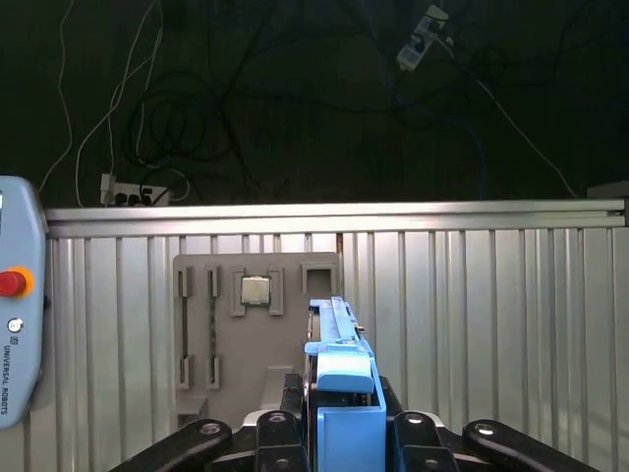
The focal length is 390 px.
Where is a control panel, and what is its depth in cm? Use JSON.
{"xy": [15, 315], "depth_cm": 44.7}
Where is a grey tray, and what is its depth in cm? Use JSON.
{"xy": [201, 325], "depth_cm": 48.1}
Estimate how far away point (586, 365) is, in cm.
50.9
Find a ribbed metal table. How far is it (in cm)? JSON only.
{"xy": [491, 315], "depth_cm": 50.4}
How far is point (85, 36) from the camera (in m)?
1.330
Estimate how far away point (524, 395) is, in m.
0.504
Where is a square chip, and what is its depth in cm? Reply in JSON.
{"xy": [257, 289], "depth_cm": 47.3}
